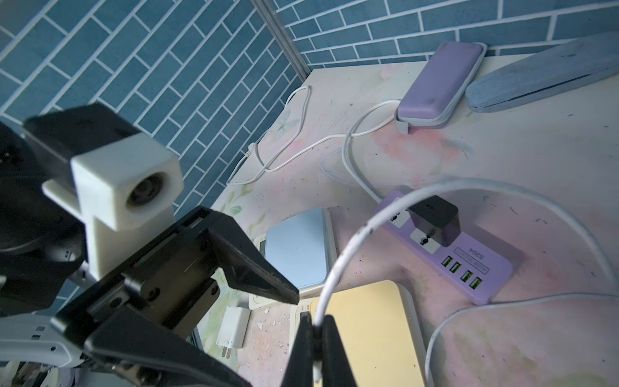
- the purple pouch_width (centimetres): 8.0
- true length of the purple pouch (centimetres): 16.1
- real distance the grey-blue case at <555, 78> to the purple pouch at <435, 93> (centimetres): 13.4
